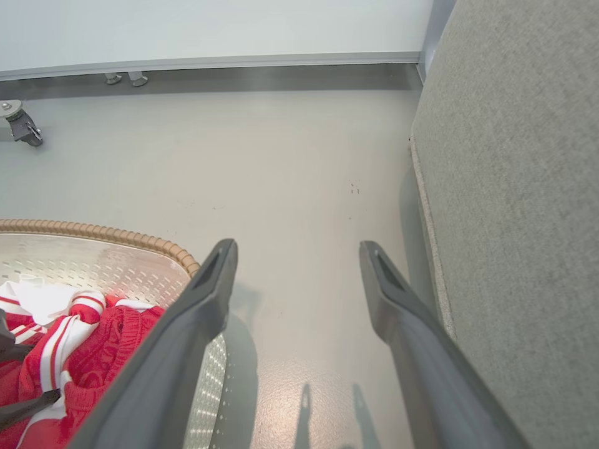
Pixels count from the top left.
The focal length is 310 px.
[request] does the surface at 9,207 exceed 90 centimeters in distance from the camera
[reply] nope
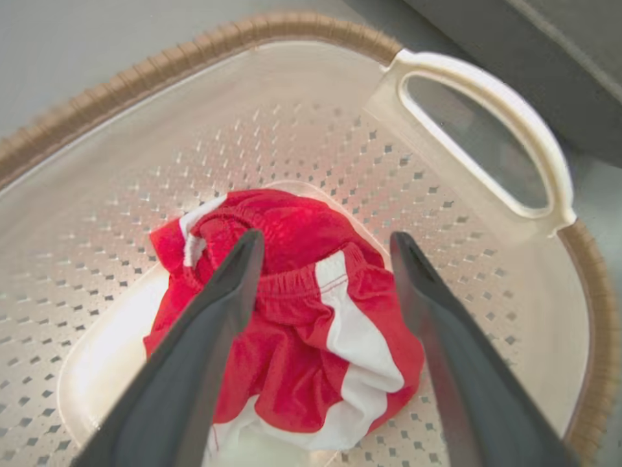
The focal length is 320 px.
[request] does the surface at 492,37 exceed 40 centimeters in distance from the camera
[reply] nope
